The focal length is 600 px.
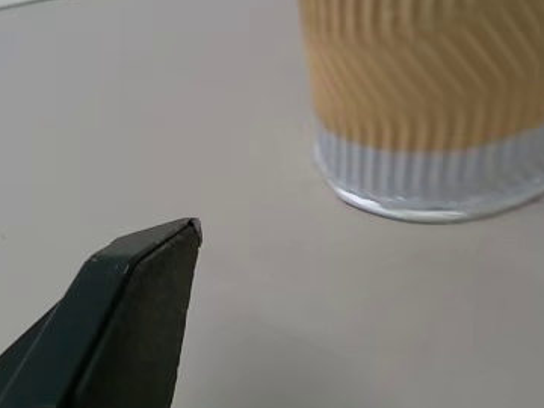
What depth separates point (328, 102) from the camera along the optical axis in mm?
138

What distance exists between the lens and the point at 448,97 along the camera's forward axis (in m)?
0.115

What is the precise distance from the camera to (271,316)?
12.1cm

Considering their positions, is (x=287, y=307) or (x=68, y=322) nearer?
(x=68, y=322)

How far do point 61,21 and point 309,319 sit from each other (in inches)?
8.99

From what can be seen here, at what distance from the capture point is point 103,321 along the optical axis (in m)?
0.068

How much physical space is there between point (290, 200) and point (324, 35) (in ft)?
0.140

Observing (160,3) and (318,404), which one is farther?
(160,3)

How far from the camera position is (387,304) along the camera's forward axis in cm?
11.7

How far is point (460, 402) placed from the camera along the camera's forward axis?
0.097m

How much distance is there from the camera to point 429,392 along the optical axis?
3.92 inches

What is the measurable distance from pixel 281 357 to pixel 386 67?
6.0 centimetres

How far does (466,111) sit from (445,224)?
2.7cm

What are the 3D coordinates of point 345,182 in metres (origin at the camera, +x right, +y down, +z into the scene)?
(0.018, -0.005, 0.146)

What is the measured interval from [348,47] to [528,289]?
6.0 centimetres

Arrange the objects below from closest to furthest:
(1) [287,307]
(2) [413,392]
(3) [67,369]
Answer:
1. (3) [67,369]
2. (2) [413,392]
3. (1) [287,307]

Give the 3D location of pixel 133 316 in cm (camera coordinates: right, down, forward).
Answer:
(-1.6, 1.4, 7.4)

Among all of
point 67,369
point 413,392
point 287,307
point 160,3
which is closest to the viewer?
point 67,369

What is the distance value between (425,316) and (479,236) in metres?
0.024

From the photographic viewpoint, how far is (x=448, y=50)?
0.359 ft

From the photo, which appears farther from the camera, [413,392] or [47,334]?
[413,392]

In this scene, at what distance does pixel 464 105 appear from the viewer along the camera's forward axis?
11.5 cm

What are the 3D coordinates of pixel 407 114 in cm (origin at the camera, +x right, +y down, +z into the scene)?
(2.8, -1.8, 12.0)
